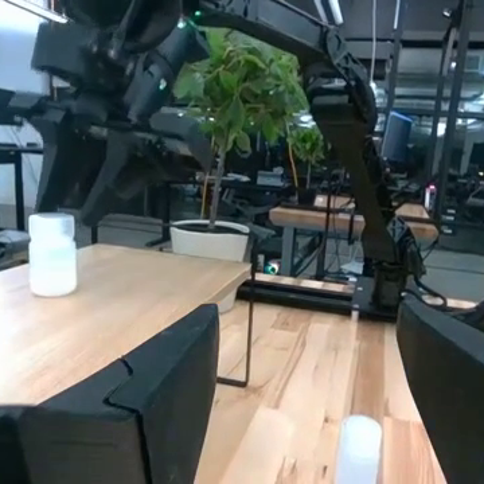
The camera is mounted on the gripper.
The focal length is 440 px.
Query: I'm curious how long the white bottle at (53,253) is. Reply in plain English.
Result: Probably 63 millimeters.
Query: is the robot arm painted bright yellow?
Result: no, the robot arm is black.
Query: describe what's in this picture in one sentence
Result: a black robot arm reaches over wooden tables in a workshop-like room, with small white bottles and a potted plant nearby.
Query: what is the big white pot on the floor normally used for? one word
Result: planting
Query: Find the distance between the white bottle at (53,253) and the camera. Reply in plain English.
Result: Depth: 325 millimeters.
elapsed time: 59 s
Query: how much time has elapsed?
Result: 59 seconds
